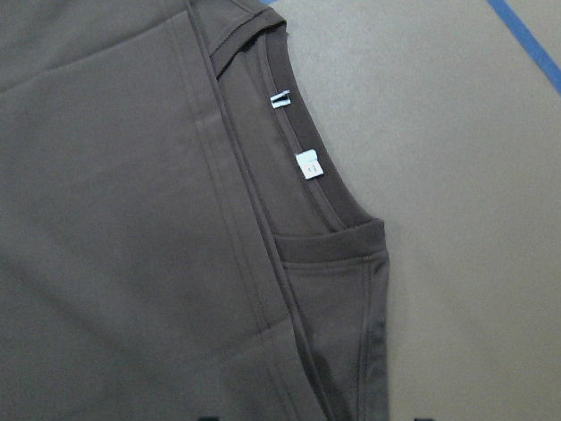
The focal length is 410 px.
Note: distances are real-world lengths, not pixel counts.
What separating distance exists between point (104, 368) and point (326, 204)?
172 millimetres

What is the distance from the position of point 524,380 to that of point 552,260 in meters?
0.067

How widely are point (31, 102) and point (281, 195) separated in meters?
0.230

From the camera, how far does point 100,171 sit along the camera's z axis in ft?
0.994

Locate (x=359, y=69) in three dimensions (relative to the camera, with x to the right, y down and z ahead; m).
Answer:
(0.055, -0.098, 0.288)

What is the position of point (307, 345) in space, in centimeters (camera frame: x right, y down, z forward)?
(1.6, 7.8, 23.8)

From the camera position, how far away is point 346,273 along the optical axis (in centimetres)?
24.7

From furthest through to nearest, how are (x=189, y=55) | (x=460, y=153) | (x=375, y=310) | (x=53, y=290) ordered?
(x=189, y=55) → (x=53, y=290) → (x=460, y=153) → (x=375, y=310)

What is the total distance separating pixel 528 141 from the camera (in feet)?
0.822

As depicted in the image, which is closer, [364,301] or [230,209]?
[364,301]

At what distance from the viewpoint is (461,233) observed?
24.2 centimetres

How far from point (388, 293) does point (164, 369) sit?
14.1 centimetres

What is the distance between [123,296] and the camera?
26.9 centimetres

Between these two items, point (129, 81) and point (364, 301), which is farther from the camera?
point (129, 81)

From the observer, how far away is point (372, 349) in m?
0.230

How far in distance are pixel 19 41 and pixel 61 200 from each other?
170 mm

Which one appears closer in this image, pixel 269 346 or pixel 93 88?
pixel 269 346

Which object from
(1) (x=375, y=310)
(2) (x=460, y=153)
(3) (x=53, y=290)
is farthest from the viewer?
(3) (x=53, y=290)

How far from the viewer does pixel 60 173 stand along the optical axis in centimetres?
30.9

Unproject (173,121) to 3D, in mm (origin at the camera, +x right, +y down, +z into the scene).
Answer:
(-79, -66, 304)

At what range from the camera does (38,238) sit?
294mm

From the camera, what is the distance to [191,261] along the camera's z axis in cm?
26.8

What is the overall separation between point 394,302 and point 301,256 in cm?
6.0
